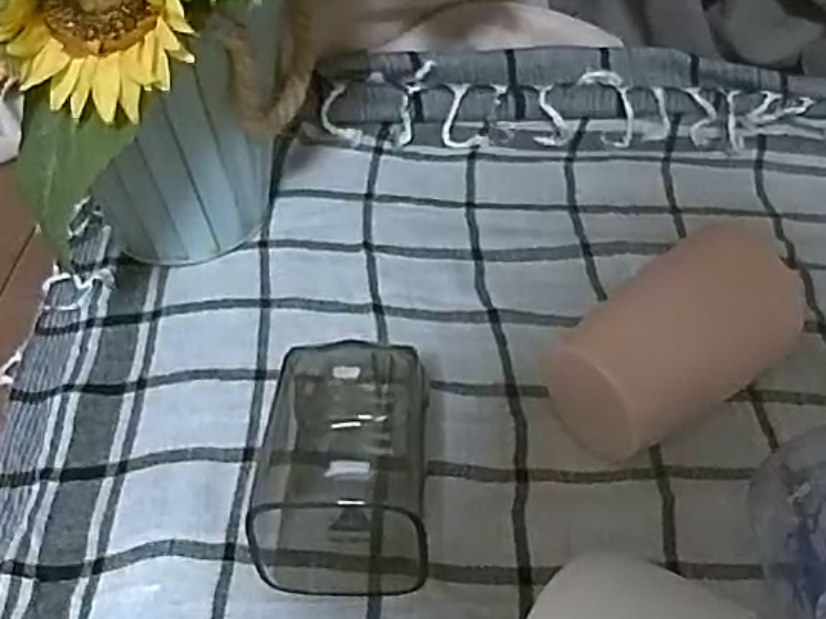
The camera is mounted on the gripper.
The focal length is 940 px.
Q: If the arm must grab whichever item is horizontally nearer the right edge of the image, which does it take, the pink cup at pixel (x=671, y=340) or the sunflower vase at pixel (x=173, y=137)?
A: the pink cup
Q: From the camera's perspective, is 'to the right of the sunflower vase at pixel (x=173, y=137)' a wrong description of where the pink cup at pixel (x=671, y=340) is?
A: no
Q: Zoomed in at the top of this image and scrolling down, which of the sunflower vase at pixel (x=173, y=137) or the pink cup at pixel (x=671, y=340) comes into view first?
A: the sunflower vase
Q: In a y-up frame laid over the photo, is the y component of the offset vector from the pink cup at pixel (x=671, y=340) toward the sunflower vase at pixel (x=173, y=137) positive or negative?
A: positive
